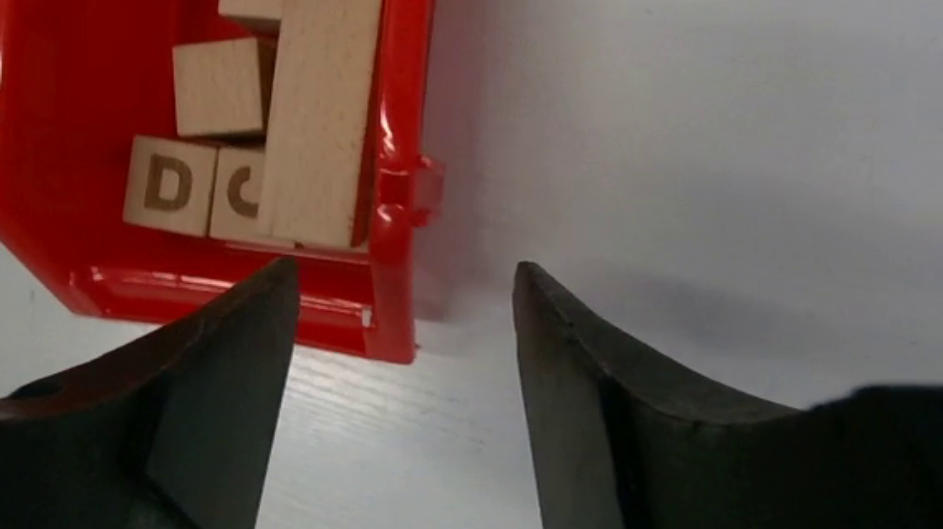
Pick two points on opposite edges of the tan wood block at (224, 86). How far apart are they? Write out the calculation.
Real size ≈ 3.1 cm
Opposite edges: (224, 42), (224, 136)
Size in pixels = 136 − 42 = 94 px
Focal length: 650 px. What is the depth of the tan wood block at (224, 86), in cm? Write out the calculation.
Depth = focal length × real size ÷ size in pixels = 650 × 3.1 ÷ 94 = 21.4 cm
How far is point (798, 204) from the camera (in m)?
0.216
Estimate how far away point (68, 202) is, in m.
0.201
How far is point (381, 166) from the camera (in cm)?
16.3
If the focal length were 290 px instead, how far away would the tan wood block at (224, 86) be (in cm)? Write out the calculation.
Depth = focal length × real size ÷ size in pixels = 290 × 3.1 ÷ 94 = 9.6 cm
